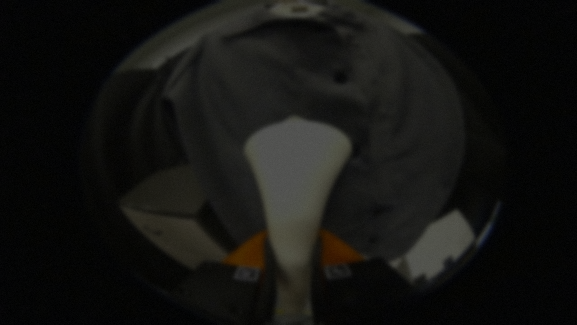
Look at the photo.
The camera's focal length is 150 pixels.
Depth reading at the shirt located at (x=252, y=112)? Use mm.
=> 145
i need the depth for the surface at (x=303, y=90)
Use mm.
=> 139
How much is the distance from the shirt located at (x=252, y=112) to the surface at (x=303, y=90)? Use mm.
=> 61
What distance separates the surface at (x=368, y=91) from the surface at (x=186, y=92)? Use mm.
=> 226
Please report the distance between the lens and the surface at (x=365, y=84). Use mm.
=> 128
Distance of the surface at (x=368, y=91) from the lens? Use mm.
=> 131
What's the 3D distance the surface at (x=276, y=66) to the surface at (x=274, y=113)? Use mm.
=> 71
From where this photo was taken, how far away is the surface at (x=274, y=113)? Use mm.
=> 148
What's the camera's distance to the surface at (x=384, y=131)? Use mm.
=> 147
